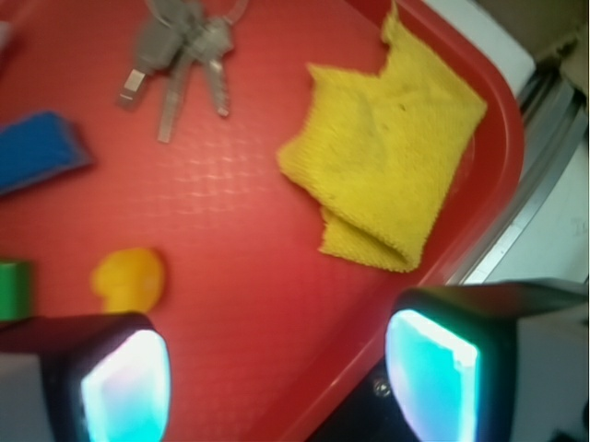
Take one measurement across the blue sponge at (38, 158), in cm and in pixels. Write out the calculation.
True size ≈ 2.9 cm
Endpoints: (24, 120), (46, 179)
Apparent size = √((46 − 24)² + (179 − 120)²) = 63 px
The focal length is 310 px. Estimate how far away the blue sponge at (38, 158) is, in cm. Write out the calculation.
Distance = focal length × true size ÷ apparent size = 310 × 2.9 ÷ 63 = 14.3 cm
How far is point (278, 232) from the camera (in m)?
0.156
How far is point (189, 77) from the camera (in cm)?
15.3
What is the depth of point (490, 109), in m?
0.145
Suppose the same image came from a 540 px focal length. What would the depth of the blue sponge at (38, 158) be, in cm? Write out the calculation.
Distance = focal length × true size ÷ apparent size = 540 × 2.9 ÷ 63 = 24.9 cm
